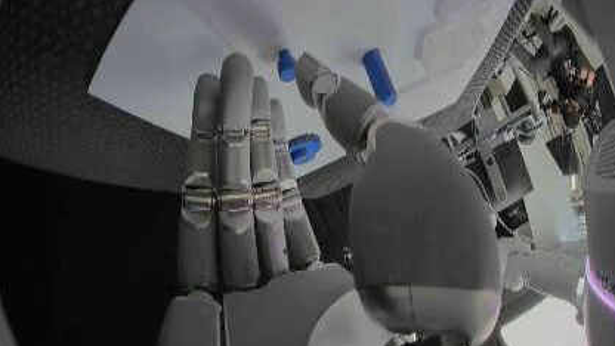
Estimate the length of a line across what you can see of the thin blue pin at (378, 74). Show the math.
Physical size ≈ 3.9 cm
Edge pixels: (369, 52), (390, 104)
Size in the image = √((390 - 369)² + (104 - 52)²) = 56 px
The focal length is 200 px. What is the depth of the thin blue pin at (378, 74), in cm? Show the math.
Depth = focal length × physical size / size in the image = 200 × 3.9 / 56 = 13.9 cm
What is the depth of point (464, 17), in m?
0.145
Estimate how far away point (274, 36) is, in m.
0.117
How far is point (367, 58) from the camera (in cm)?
15.1
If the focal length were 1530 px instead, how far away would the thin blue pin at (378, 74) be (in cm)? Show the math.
Depth = focal length × physical size / size in the image = 1530 × 3.9 / 56 = 106.6 cm
